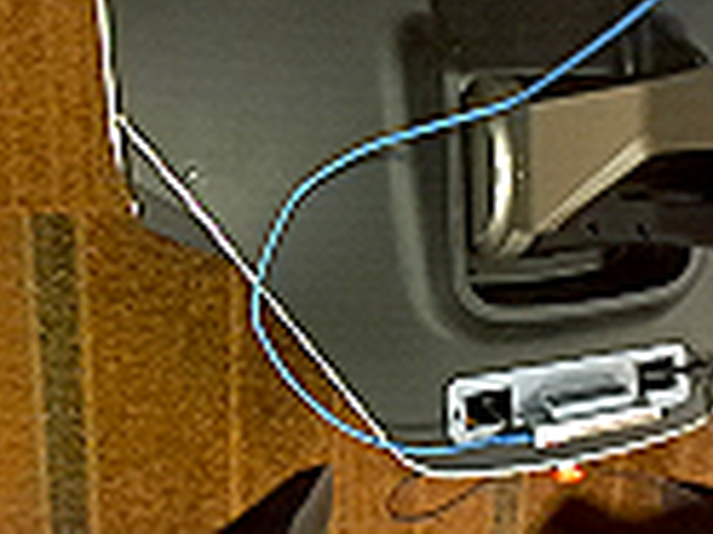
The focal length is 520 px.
From this vantage point, how far off is pixel (71, 490)?
Approx. 71.6 cm.

From this vantage point, how far off is pixel (434, 117)?
Approx. 35.7 cm.

From this vantage point, how far off is pixel (560, 330)?
Approx. 42.1 cm.

